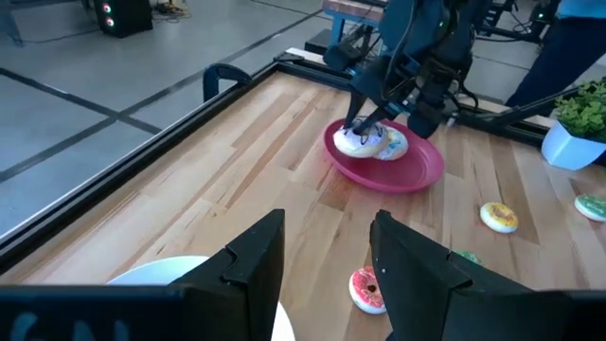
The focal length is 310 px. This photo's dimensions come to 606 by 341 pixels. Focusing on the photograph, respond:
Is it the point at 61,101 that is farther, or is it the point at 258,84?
the point at 61,101

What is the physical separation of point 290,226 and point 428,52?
11.22 inches

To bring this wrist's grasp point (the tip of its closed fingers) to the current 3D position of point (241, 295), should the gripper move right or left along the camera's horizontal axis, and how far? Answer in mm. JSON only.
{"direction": "left", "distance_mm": 21}

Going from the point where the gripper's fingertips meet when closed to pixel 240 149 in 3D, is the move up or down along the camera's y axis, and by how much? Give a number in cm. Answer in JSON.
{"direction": "up", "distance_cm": 5.9}

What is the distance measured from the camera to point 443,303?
0.203ft

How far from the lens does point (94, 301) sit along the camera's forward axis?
34 millimetres

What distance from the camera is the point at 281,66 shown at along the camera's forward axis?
2.521ft

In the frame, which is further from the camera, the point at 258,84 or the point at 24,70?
the point at 24,70

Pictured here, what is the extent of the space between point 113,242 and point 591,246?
62.9cm

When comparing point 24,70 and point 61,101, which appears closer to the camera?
point 61,101

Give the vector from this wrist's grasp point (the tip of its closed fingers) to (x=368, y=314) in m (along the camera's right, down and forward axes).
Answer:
(0.055, 0.126, 0.205)

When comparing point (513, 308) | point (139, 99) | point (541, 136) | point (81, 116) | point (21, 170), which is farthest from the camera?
point (139, 99)

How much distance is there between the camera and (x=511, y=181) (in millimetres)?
533

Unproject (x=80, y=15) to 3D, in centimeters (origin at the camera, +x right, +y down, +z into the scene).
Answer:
(-275.3, -193.1, 370.9)

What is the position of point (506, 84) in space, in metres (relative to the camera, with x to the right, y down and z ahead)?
(2.225, -0.983, 3.364)

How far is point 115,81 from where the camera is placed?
8.500ft

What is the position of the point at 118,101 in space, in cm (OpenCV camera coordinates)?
(-144.8, -55.7, 236.4)

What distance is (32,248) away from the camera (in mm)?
319

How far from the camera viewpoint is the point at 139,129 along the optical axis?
2.127 m

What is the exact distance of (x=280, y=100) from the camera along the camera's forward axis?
2.130ft

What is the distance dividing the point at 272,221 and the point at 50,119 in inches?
105.12

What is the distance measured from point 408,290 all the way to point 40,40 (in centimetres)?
421.0

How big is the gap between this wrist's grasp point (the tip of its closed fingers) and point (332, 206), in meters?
0.322

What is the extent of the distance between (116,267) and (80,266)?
35 millimetres

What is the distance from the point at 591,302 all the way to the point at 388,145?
0.480 m

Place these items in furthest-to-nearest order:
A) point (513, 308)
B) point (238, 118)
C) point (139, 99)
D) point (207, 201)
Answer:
point (139, 99), point (238, 118), point (207, 201), point (513, 308)

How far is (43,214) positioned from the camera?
1.115 ft
